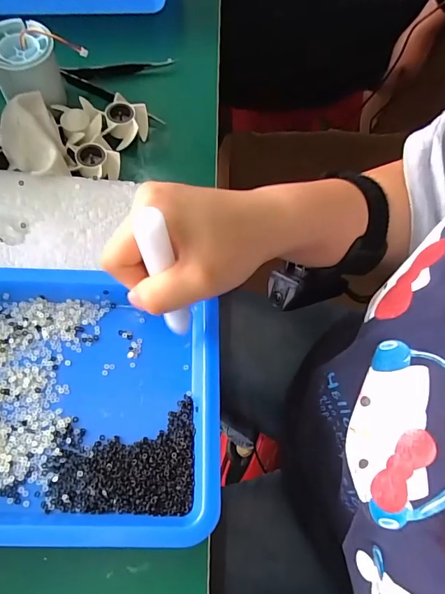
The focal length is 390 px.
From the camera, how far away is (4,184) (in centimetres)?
29.3

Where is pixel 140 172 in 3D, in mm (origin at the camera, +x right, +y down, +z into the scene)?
(-74, -99, 348)

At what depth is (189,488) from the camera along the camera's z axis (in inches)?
9.07

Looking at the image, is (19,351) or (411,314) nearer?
(411,314)

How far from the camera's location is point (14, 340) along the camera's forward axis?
264mm

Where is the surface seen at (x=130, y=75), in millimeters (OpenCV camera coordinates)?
(-91, -199, 394)

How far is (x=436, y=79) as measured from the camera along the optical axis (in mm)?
1037

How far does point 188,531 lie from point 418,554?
0.376 ft

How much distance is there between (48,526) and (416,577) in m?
0.19

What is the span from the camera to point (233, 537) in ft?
1.21

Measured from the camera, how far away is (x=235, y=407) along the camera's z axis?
0.50m

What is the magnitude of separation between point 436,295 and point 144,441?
0.19 metres

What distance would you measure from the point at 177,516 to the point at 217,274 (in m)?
0.15

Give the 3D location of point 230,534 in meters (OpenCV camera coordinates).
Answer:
(0.006, 0.250, 0.371)

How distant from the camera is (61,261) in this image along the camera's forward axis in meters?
0.28

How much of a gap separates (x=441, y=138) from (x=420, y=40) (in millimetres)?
535

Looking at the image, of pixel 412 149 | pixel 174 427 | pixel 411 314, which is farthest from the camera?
pixel 412 149

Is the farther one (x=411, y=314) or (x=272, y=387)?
(x=272, y=387)

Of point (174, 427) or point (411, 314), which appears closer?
point (411, 314)

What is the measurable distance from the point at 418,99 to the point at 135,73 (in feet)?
2.97

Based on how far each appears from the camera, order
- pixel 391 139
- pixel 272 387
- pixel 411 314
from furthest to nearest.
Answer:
pixel 391 139
pixel 272 387
pixel 411 314

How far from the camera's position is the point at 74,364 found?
26.3 cm

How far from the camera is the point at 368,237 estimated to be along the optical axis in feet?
0.92
